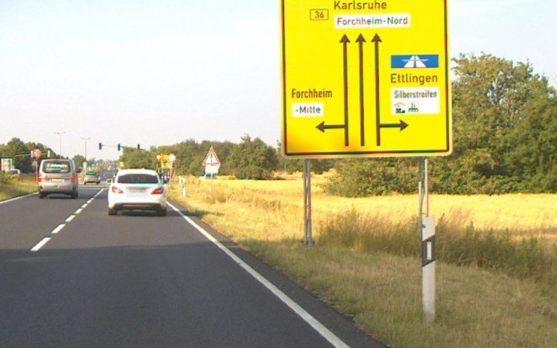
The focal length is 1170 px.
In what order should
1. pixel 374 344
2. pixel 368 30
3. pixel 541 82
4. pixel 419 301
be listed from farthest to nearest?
pixel 541 82, pixel 368 30, pixel 419 301, pixel 374 344

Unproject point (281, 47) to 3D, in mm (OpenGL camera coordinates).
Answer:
(61, 2462, -23955)

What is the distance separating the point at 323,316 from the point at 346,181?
5514cm

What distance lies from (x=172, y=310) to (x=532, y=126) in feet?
183

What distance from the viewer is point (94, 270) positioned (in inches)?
665

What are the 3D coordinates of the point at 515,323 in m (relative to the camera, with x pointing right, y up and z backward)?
(2.34, -1.41, -11.95)

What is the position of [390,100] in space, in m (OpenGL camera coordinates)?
(2.27, 1.43, -24.27)

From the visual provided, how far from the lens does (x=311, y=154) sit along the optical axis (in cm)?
2402

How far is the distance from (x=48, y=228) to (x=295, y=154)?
291 inches

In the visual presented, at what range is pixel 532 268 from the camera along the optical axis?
2082 centimetres

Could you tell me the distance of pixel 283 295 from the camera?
13.9m

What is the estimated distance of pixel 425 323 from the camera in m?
11.3

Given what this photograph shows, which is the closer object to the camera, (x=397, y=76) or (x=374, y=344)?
(x=374, y=344)

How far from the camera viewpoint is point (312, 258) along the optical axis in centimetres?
1937

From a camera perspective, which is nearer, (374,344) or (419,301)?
(374,344)

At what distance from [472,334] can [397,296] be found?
2568mm

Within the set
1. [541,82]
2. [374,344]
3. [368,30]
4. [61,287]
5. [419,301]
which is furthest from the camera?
[541,82]

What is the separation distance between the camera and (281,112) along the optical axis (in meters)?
24.0

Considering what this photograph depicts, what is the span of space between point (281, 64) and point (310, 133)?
1472mm

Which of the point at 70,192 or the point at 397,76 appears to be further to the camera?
the point at 70,192

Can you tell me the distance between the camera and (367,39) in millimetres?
24199

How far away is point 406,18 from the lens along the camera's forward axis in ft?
79.7

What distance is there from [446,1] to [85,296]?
1309 centimetres
